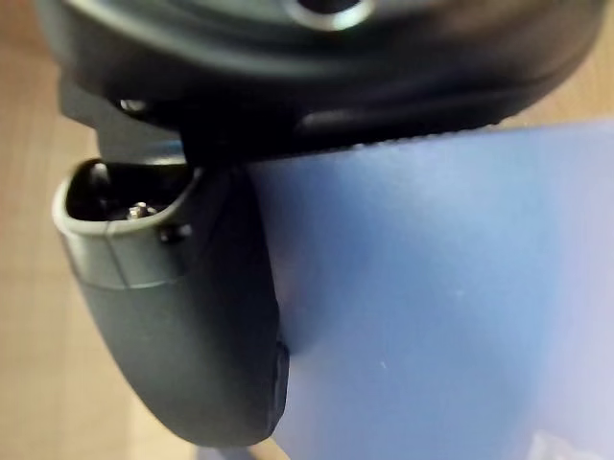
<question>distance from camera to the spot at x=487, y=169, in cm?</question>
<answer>4.4 cm</answer>
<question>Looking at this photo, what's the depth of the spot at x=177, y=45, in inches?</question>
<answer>1.6 in</answer>
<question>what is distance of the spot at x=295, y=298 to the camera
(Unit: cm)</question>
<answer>8.1 cm</answer>
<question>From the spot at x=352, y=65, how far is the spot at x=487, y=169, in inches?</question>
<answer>1.0 in</answer>
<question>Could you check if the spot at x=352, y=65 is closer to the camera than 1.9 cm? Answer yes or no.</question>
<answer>no</answer>
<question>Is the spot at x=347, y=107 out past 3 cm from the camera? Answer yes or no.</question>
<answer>yes</answer>
